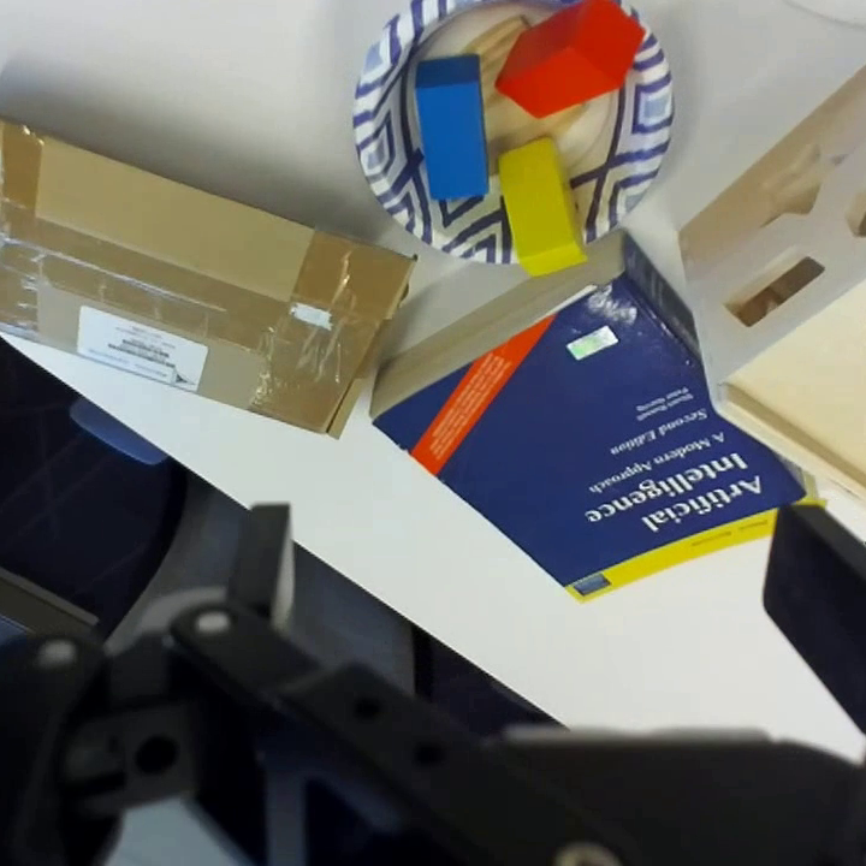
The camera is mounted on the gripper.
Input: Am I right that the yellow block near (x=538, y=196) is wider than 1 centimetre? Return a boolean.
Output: true
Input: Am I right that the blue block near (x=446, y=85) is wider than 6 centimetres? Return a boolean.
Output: false
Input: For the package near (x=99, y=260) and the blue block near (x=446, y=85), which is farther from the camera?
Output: package
